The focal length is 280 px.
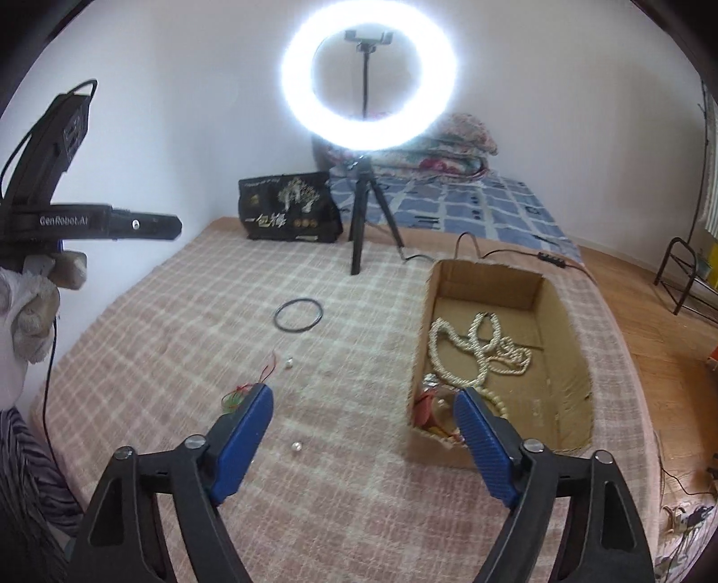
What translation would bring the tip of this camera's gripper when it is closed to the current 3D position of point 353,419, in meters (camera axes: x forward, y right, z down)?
(0.126, -0.009, 0.069)

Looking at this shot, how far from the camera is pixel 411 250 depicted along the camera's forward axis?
52.0cm

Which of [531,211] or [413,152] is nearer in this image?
[531,211]

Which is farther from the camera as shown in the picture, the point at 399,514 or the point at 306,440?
the point at 306,440

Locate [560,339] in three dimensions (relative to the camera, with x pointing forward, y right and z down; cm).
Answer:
(26.3, 23.4, 3.2)

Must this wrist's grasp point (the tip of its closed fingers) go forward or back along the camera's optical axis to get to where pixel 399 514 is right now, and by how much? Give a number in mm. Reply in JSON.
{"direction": "forward", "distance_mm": 50}

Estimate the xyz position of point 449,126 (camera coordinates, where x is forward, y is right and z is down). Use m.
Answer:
(0.859, 0.345, -0.723)

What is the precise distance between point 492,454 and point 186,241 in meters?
0.791

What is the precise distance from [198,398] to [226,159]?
0.714 meters

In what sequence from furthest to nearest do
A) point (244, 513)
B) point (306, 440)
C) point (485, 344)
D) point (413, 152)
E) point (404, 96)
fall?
point (404, 96) > point (413, 152) > point (485, 344) > point (306, 440) > point (244, 513)

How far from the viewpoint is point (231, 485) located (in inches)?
2.50

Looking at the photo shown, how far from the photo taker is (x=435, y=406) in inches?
9.89

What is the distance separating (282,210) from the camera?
1.799ft

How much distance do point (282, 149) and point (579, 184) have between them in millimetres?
1608

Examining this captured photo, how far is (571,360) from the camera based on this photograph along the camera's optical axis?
9.07 inches

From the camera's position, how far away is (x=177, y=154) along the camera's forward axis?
1.635 feet

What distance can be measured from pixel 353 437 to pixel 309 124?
0.459m

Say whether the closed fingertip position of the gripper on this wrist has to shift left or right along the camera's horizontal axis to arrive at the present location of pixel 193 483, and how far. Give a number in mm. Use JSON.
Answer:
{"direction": "left", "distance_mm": 44}

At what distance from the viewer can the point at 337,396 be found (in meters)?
0.276

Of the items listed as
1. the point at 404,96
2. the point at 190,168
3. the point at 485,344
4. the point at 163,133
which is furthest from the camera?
the point at 404,96

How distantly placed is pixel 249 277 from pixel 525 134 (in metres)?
1.575

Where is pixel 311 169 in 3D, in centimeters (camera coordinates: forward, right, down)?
(112.0, -22.6, -64.5)

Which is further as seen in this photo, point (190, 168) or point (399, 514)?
point (190, 168)

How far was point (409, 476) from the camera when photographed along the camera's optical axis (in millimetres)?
207

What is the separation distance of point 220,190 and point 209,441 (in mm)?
822

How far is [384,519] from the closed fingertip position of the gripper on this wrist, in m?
0.141

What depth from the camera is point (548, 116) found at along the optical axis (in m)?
0.963
